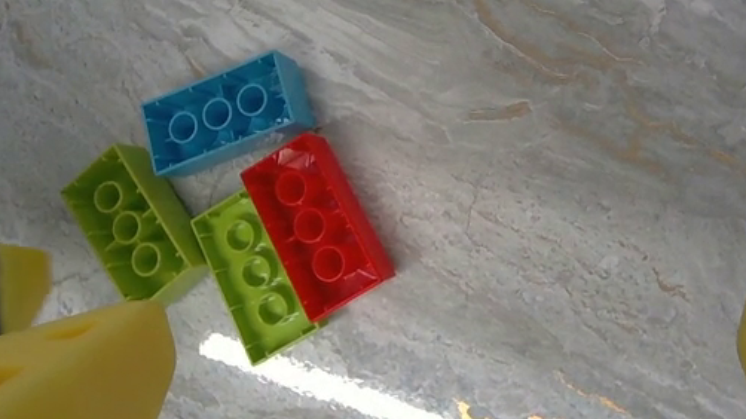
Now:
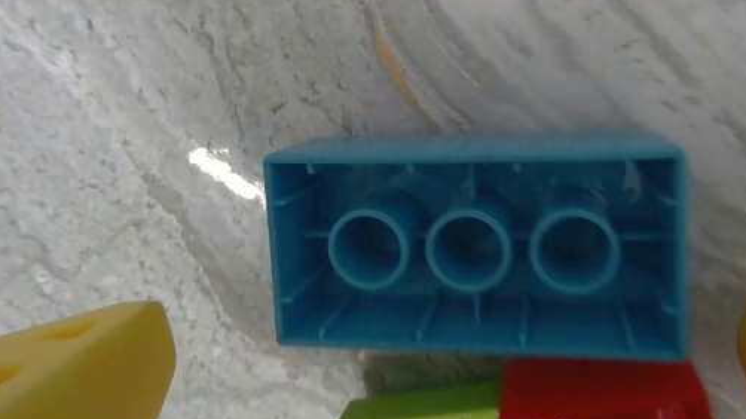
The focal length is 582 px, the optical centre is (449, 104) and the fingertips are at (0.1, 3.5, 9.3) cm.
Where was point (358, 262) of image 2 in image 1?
[180, 134]
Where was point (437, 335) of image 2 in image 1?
[211, 149]
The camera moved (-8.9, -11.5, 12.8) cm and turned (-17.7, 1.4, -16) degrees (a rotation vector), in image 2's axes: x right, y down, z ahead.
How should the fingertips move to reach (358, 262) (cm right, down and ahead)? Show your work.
In image 1: (180, 134)
Lens distortion: small
With the camera's turn undone = (180, 134) rotated by (17.7, -1.4, 16) degrees = (176, -132)
Parallax in y = -132 − 262 = -394 px
Pixels from centre = -132 − 104 = -236 px
Depth = (focal length × move down − pixels from centre × move ahead) ÷ parallax = (582 × (-11.5) − (-236) × 12.8) ÷ (-394) = (-6693 − (-3020.8)) ÷ (-394) = -3672.2 ÷ (-394) = 9.3 cm
Right of the camera = (x − centre x) × depth ÷ focal length = (358 − 449) × 9.3 ÷ 582 = -1.5 cm
Down from the camera = (y − centre y) × depth ÷ focal length = (262 − 104) × 9.3 ÷ 582 = 2.5 cm
Offset = (right, down, depth) − fingertips = (-1.5, 2.5, 9.3) − (0.1, 3.5, 9.3) = (-1.6, -1.0, 0.0) cm
Between the fingers? yes
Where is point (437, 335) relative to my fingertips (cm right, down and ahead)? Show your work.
In image 1: (211, 149)
Lens distortion: small
With the camera's turn undone = (211, 149) rotated by (17.7, -1.4, 16) degrees = (206, -106)
Parallax in y = -106 − 335 = -441 px
Pixels from centre = -106 − 104 = -210 px
Depth = (focal length × move down − pixels from centre × move ahead) ÷ parallax = (582 × (-11.5) − (-210) × 12.8) ÷ (-441) = (-6693 − (-2688)) ÷ (-441) = -4005 ÷ (-441) = 9.1 cm
Right of the camera = (x − centre x) × depth ÷ focal length = (437 − 449) × 9.1 ÷ 582 = -0.2 cm
Down from the camera = (y − centre y) × depth ÷ focal length = (335 − 104) × 9.1 ÷ 582 = 3.6 cm
Offset = (right, down, depth) − fingertips = (-0.2, 3.6, 9.1) − (0.1, 3.5, 9.3) = (-0.3, 0.1, -0.2) cm
Between the fingers? yes
